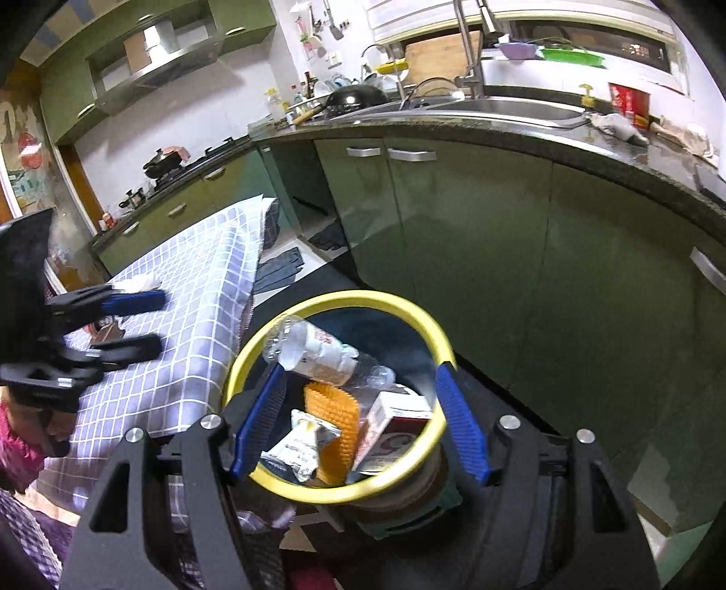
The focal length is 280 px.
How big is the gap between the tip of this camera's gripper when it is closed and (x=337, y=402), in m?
0.164

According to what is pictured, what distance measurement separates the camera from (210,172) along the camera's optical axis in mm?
1410

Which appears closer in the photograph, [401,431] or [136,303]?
[136,303]

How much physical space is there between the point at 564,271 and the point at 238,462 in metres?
0.490

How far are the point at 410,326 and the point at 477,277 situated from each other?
1.225 ft

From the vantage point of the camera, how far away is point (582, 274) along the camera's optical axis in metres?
0.338

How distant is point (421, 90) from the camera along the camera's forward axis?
863 mm

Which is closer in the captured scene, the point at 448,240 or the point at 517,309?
the point at 517,309

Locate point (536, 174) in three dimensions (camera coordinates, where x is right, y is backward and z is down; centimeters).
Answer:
(26.2, -32.3, -18.3)

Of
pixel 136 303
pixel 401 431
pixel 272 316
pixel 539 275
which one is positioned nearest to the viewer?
pixel 136 303

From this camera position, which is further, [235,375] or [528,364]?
[528,364]

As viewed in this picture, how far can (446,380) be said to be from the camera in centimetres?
10.1

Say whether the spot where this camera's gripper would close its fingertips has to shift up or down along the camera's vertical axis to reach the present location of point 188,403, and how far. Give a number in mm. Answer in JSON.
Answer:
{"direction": "down", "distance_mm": 60}

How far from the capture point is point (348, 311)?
0.332 m

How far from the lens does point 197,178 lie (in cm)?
138.3

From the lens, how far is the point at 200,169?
1.365 m

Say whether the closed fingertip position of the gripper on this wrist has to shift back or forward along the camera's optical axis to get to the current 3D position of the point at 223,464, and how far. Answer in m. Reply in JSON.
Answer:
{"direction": "back", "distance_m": 0.070}

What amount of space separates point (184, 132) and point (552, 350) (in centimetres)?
242.9

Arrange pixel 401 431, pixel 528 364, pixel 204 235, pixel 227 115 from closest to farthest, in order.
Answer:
pixel 401 431 → pixel 204 235 → pixel 528 364 → pixel 227 115

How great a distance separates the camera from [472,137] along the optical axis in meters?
0.377

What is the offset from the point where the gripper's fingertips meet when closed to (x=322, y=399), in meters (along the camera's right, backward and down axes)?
(-0.040, -0.150, 0.071)

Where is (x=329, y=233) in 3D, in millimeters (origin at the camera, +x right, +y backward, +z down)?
(-141, -1279, -301)

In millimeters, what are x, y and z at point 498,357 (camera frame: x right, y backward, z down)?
(373, -674, 160)

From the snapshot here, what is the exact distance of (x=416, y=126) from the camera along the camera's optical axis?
1.517 feet

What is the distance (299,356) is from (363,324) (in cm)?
9.2

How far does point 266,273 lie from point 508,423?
5.769ft

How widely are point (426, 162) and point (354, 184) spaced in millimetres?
354
